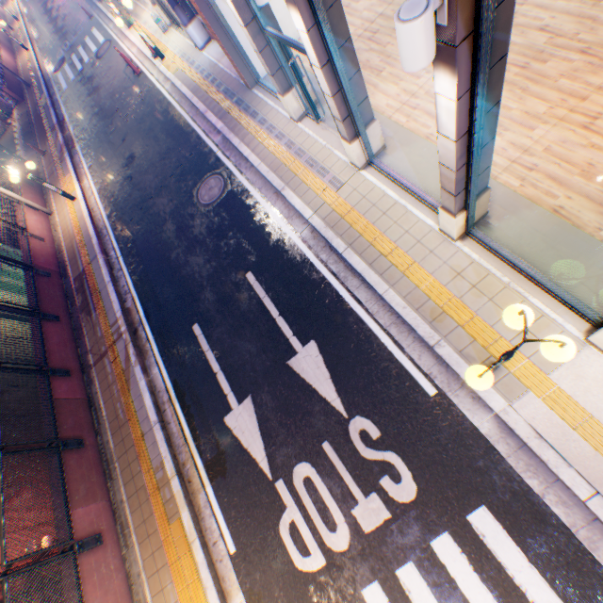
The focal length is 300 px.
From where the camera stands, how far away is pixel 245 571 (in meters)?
5.95

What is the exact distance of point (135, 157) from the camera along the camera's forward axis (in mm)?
12641

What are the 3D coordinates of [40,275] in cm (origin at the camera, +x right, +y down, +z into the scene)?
(-958, -95, 1105)

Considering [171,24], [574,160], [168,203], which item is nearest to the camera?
[574,160]

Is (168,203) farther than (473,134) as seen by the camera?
Yes

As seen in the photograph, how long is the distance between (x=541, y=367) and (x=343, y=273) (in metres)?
3.90

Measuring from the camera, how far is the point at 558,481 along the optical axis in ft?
14.4

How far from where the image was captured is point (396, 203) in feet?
21.6

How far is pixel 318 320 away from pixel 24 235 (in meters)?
12.9

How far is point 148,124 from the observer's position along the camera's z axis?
1297 centimetres

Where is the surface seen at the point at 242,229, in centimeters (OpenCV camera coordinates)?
(-170, -208, 869)

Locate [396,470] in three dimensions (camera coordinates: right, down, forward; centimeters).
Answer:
(167, 298, 532)

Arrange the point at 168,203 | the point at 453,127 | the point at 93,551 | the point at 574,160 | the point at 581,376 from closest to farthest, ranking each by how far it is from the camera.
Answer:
the point at 453,127 → the point at 581,376 → the point at 574,160 → the point at 93,551 → the point at 168,203

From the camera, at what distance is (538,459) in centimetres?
454

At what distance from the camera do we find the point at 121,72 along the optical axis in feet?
52.4

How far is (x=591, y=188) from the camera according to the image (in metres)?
5.09

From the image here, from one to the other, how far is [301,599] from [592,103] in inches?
408

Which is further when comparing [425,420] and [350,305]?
[350,305]

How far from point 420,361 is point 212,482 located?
5.31m

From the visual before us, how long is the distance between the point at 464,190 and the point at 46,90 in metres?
27.7

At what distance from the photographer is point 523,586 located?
13.9 feet

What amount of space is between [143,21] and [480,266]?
69.7 feet

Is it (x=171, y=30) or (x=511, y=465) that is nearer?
(x=511, y=465)
